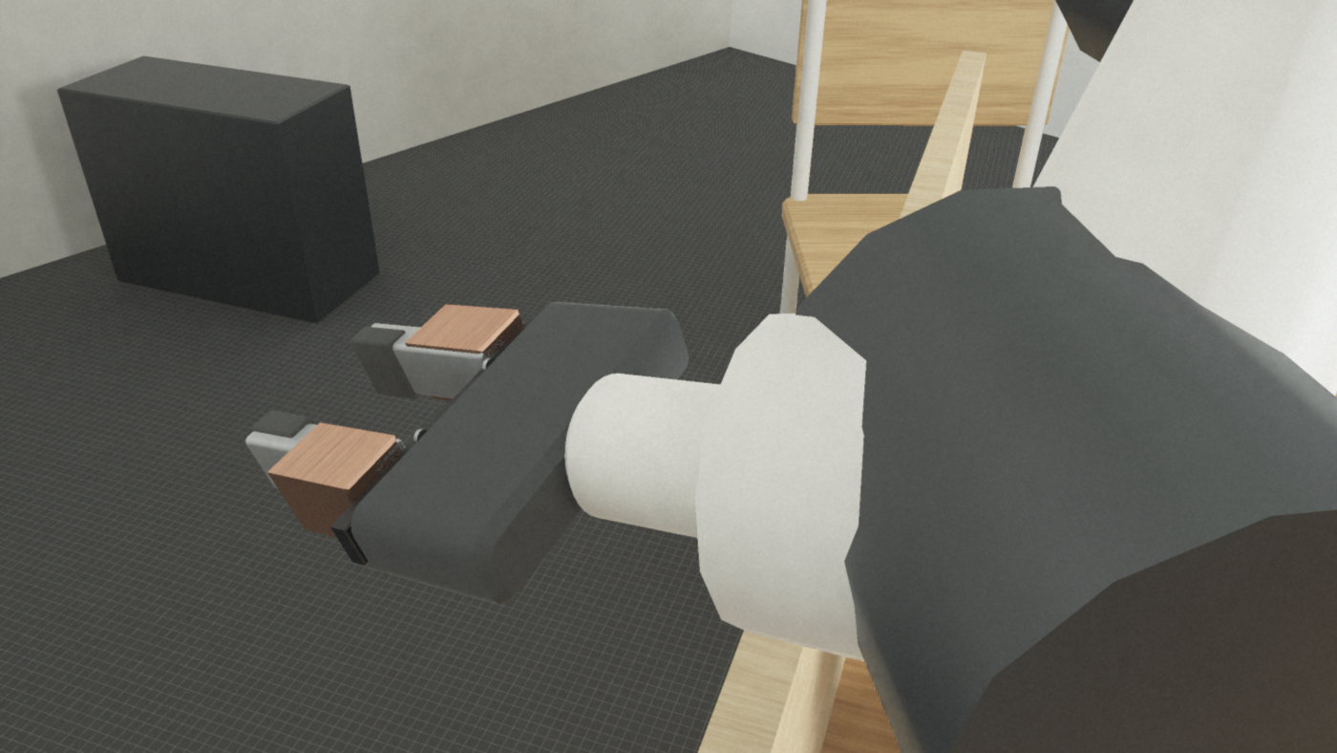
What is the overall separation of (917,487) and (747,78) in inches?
145.95

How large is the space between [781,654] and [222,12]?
2686 mm

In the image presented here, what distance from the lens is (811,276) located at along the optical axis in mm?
1521

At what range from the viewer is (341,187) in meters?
2.251

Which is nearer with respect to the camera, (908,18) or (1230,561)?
(1230,561)

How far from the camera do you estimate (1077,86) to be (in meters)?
3.181

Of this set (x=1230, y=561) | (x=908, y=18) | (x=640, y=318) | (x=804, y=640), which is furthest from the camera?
(x=908, y=18)

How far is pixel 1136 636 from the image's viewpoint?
157mm

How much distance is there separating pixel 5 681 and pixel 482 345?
1494 millimetres

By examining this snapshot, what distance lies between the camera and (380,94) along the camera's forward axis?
2976 mm

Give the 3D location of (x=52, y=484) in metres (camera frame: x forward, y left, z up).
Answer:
(1.807, 1.079, -0.190)

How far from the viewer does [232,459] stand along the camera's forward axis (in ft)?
6.148

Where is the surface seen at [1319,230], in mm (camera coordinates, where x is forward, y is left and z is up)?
(217, -137, 31)

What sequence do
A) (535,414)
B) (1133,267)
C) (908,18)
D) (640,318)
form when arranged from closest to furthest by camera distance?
1. (1133,267)
2. (535,414)
3. (640,318)
4. (908,18)

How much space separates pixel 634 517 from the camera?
0.876ft

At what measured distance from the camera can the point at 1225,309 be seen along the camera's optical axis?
0.665 feet

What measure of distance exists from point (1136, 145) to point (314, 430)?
0.237 m

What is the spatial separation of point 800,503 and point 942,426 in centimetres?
3.6

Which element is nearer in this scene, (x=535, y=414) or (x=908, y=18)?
(x=535, y=414)

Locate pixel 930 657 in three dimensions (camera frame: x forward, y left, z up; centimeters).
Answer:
(17.4, -4.4, -4.7)

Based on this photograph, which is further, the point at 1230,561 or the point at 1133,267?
the point at 1133,267

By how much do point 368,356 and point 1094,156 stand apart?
23.5 cm

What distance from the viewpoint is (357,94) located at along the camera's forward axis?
2921 millimetres
